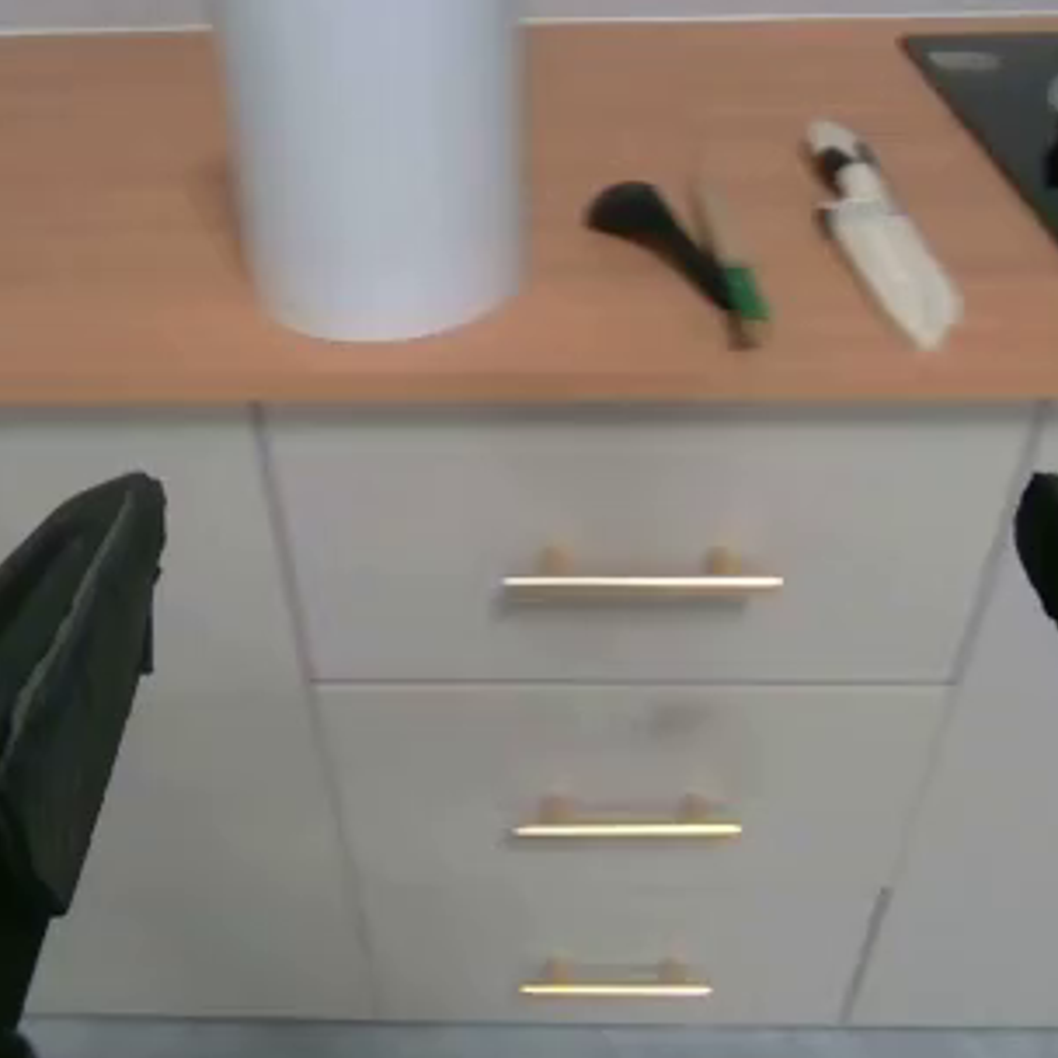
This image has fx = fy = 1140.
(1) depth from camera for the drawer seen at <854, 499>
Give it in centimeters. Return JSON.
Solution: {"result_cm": 59.5}
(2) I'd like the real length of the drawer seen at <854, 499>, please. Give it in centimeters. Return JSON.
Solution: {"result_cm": 37.6}
